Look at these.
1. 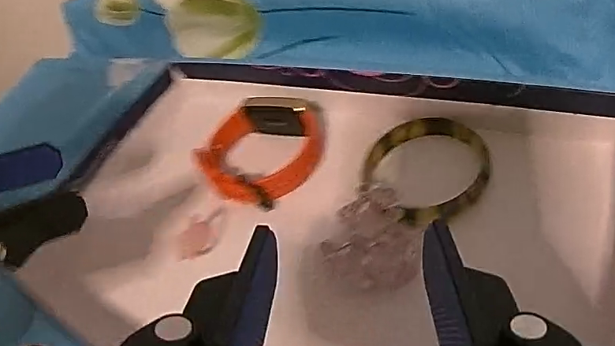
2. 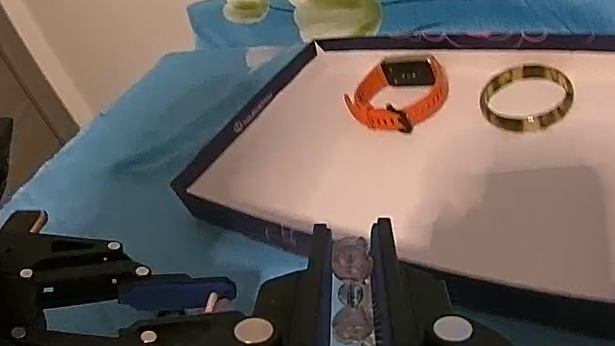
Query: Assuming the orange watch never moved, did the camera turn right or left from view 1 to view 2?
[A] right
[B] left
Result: B
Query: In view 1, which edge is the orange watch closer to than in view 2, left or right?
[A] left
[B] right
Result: A
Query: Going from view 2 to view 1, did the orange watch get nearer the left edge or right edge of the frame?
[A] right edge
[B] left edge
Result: B
